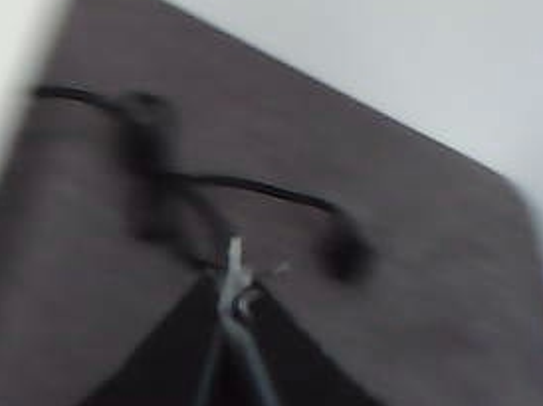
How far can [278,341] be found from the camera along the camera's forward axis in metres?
0.107

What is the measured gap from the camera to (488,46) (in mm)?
828

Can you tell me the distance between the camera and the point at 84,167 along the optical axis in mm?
619

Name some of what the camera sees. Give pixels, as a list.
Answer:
- cord (195, 185)

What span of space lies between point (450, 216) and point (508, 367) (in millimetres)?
154

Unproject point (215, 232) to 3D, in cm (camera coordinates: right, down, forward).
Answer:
(-4.1, 2.1, 64.5)

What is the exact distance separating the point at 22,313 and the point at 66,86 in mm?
201

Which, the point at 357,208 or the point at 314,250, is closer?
the point at 314,250

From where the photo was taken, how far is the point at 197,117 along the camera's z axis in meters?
0.718

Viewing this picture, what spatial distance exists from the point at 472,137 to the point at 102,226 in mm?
457

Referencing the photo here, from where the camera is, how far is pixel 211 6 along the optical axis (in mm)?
804

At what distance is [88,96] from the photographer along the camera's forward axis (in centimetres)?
65.7

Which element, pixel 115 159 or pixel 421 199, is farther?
pixel 421 199

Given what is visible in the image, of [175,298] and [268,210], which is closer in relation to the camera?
[175,298]

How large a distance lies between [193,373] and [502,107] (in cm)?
82.9

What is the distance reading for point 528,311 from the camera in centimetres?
82.0

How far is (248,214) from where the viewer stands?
0.687 metres

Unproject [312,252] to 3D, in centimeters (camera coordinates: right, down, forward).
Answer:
(3.1, 3.8, 70.2)
